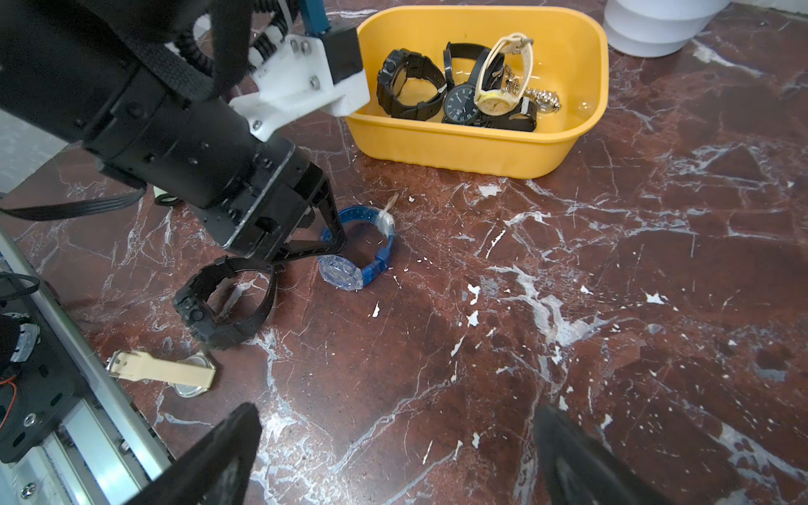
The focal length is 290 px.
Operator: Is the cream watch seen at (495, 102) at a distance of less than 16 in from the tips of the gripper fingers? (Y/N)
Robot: Y.
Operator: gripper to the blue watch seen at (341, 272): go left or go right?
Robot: left
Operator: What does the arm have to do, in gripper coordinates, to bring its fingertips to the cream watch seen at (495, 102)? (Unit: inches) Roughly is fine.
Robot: right by 4; up by 3; forward by 10
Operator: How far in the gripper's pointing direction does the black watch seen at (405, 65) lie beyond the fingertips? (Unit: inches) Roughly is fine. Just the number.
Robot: 12
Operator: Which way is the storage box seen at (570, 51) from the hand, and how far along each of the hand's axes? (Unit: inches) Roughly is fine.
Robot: right by 7; up by 5; forward by 11
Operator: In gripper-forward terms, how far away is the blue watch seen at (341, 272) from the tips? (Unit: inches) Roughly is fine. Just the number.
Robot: 6
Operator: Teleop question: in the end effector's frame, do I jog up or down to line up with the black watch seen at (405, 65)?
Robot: up
